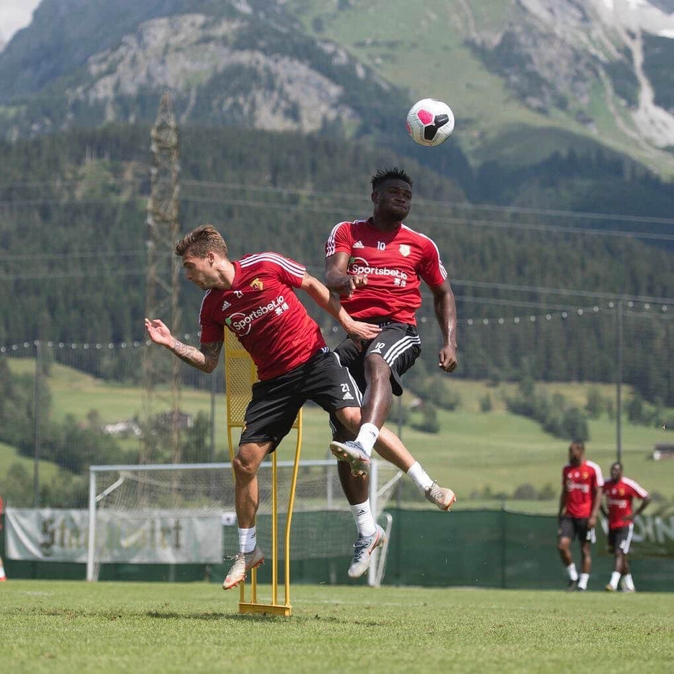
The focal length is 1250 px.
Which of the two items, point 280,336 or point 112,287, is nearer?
point 280,336

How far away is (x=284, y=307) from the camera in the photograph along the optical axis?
791 cm

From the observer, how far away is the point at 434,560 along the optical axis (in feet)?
67.5

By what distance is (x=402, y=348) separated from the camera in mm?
8297

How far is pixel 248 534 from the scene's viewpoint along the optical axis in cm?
820

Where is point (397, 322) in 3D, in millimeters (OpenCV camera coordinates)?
(409, -96, 8453)

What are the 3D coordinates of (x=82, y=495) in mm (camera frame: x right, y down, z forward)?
(-4763, 2959, 23344)

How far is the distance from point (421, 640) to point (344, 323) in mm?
2302

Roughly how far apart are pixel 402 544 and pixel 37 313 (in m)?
43.0

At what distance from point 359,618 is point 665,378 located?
17120mm

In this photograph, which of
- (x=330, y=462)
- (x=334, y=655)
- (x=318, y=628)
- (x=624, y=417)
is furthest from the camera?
(x=624, y=417)

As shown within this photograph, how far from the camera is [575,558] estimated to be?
20078mm

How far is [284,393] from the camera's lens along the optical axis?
8039 mm

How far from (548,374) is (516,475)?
7248mm

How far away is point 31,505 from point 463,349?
10110mm

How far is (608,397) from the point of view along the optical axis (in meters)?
24.2

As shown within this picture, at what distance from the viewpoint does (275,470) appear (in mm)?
8648

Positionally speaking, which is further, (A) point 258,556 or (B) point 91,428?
(B) point 91,428

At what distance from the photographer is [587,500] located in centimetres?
1797

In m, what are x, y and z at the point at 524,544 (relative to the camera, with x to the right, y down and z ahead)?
(3.05, 3.39, 20.34)

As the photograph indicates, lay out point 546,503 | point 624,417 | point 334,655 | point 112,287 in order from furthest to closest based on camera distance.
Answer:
point 112,287, point 546,503, point 624,417, point 334,655

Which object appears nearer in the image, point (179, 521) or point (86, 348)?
point (179, 521)

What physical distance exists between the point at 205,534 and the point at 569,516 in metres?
5.98
